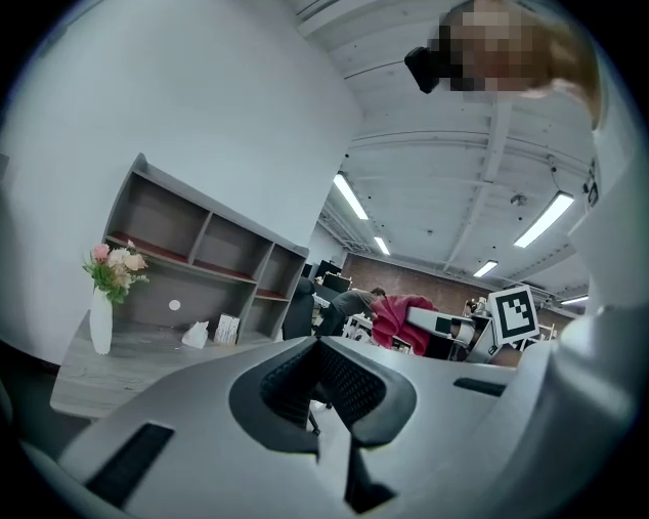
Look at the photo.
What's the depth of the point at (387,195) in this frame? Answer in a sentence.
Measured from the camera, the point at (387,195) is 252.5 cm away.
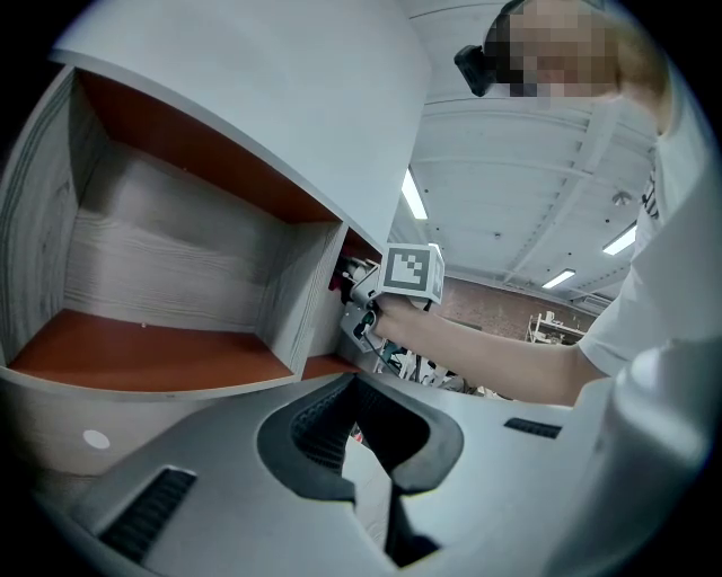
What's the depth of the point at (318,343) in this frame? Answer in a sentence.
Measured from the camera, the point at (318,343) is 41.9 cm away.
